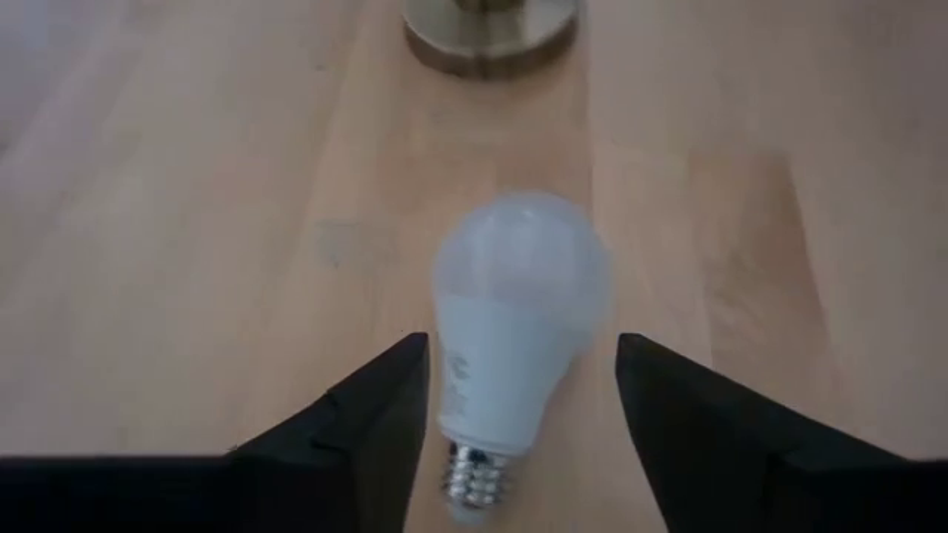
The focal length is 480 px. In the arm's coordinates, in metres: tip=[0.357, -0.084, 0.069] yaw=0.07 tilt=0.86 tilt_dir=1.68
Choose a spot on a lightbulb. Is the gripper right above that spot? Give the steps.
Lightbulb: pixel (510, 320)
Where the gripper would land: (518, 402)
Offset right in the image ≈ -0.001 m
Offset up in the image ≈ 0.022 m
Image right, in the arm's axes = (cos(yaw), sin(yaw)) = (cos(0.07), sin(0.07)) = (0.998, 0.070)
Image up, in the arm's axes = (-sin(yaw), cos(yaw)) = (-0.070, 0.998)
Move = offset right * image right + offset up * image up = -0.001 * (0.998, 0.070) + 0.022 * (-0.070, 0.998) = (-0.003, 0.022) m
New position = tip + move = (0.357, -0.084) + (-0.003, 0.022) = (0.354, -0.062) m
Length of the move = sqrt((-0.003)^2 + 0.022^2) = 0.022 m
Lined up (within 0.02 m)? 0.022 >= 0.02, so no
